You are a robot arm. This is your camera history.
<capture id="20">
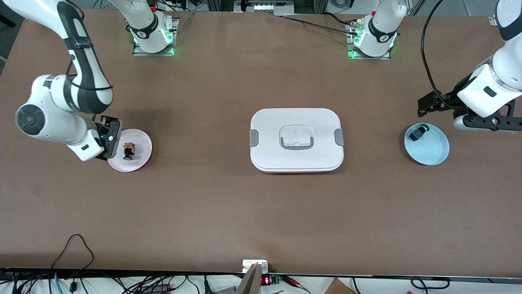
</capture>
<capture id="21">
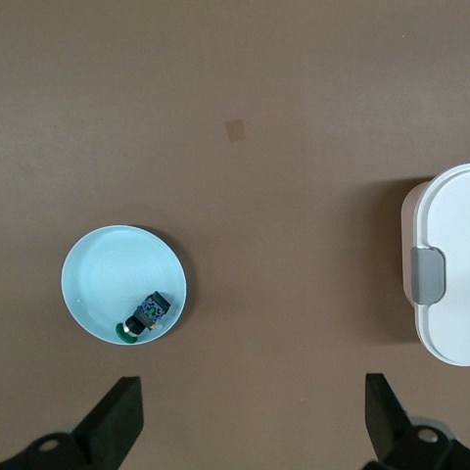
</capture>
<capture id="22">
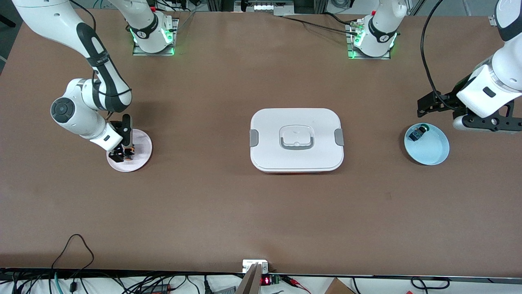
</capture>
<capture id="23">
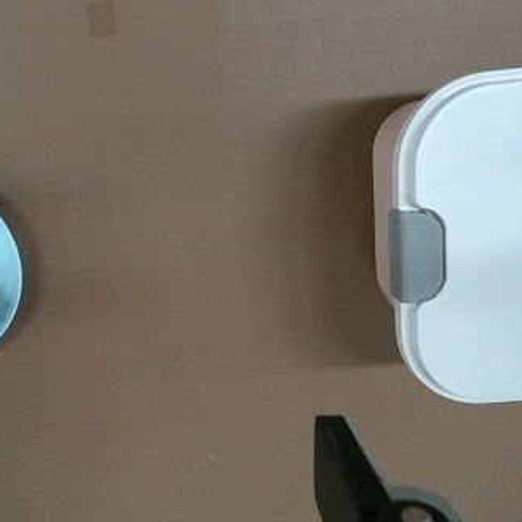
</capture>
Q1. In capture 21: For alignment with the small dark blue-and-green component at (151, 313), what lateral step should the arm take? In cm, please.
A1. left by 18.0

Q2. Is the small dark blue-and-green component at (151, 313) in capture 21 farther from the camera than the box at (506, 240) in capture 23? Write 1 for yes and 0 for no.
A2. 1

